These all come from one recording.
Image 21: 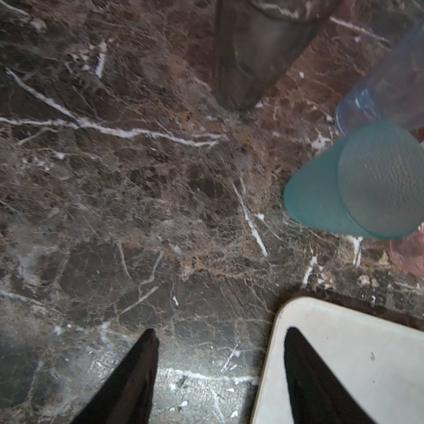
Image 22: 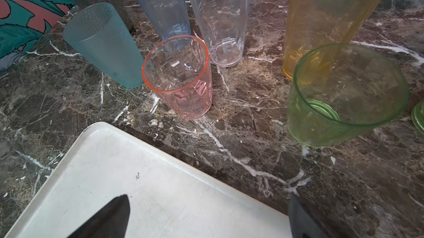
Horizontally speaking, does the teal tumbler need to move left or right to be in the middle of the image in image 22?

right

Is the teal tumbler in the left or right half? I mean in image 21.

right

